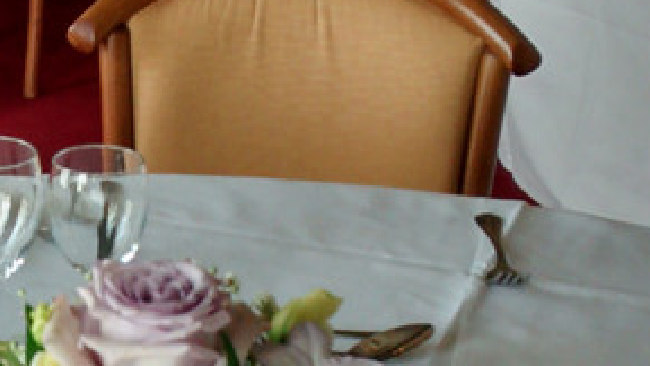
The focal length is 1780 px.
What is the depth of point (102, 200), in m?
1.190
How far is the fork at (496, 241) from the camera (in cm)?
151.5
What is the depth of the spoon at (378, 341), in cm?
137.6
